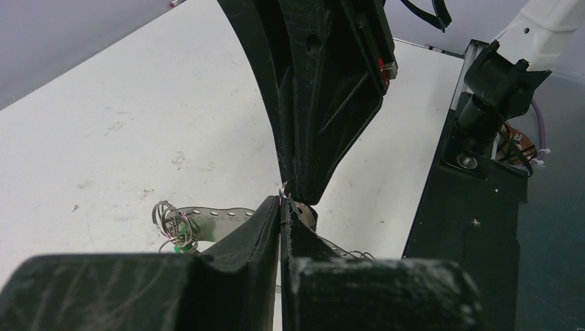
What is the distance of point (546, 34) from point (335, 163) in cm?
35.9

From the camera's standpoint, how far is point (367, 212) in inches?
16.37

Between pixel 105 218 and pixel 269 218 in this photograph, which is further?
pixel 105 218

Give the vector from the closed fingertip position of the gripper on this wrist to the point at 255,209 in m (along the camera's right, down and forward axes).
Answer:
(-0.044, 0.039, 0.267)

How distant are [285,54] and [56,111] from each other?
0.558 metres

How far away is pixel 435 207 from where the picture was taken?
420 millimetres

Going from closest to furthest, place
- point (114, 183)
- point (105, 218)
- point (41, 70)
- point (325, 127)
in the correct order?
point (325, 127) → point (105, 218) → point (114, 183) → point (41, 70)

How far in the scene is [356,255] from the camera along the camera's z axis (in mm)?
379

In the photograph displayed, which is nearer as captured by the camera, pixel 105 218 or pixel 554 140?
pixel 105 218

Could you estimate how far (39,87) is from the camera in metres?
0.573

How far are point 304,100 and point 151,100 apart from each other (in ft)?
1.611

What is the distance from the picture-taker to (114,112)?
529mm

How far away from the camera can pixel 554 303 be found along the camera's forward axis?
347mm

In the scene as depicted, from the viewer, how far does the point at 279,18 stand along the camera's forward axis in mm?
153

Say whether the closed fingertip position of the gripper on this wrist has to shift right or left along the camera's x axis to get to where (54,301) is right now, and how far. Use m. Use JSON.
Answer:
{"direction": "left", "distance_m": 0.020}

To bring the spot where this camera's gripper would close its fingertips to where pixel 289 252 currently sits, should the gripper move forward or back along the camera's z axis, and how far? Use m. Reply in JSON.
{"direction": "back", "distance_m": 0.068}

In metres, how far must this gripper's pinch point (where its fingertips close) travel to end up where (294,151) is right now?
0.030

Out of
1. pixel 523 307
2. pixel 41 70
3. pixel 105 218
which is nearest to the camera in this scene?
pixel 523 307

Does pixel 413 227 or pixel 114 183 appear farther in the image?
pixel 114 183

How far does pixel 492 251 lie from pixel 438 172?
0.131 metres

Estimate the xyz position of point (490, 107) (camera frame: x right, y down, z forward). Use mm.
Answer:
(292, -89, 431)

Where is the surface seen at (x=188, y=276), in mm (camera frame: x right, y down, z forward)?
(-12, 13, 36)

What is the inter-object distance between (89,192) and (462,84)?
27.08 inches

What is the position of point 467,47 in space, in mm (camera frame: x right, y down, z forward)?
(415, -286, 693)

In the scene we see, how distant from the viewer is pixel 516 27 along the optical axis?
0.366 meters

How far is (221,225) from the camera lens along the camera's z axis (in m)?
0.155

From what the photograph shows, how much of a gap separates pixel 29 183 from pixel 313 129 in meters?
0.490
